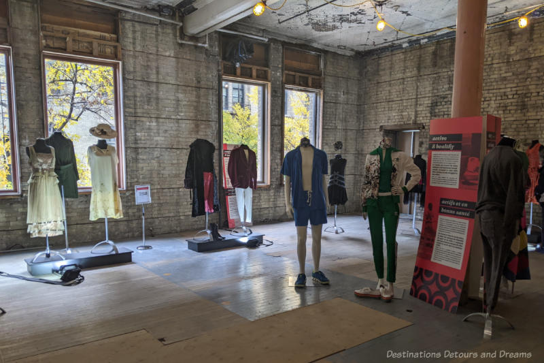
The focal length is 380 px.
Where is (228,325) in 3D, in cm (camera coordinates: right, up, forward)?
(-39, -128, 337)

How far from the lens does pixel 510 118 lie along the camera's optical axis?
25.0ft

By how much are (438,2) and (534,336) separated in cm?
595

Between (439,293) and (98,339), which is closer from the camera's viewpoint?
(98,339)

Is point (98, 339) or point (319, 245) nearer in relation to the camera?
point (98, 339)

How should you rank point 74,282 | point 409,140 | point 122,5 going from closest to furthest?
point 74,282 < point 122,5 < point 409,140

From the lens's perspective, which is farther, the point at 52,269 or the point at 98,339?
the point at 52,269

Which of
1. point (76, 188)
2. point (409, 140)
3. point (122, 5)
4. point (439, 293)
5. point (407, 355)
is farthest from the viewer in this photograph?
point (409, 140)

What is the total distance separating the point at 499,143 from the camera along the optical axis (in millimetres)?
3195

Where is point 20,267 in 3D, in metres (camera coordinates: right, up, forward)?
(-3.48, -1.19, 5.23)

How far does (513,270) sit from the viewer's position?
3.98 meters

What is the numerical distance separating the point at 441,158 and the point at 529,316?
170 centimetres

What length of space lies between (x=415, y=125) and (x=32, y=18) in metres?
8.14

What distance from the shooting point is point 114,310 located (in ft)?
12.2

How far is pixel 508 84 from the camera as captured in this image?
25.2 feet

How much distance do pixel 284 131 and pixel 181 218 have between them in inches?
130

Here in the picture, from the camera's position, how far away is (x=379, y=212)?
392 centimetres

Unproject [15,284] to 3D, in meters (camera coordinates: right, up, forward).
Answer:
(-3.06, -1.23, 4.51)

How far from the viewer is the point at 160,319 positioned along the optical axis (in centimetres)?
350

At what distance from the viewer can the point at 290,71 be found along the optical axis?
9.28 meters

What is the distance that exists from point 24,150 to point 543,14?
31.4ft

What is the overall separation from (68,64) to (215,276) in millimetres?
4589

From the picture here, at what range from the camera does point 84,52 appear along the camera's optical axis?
6578 mm
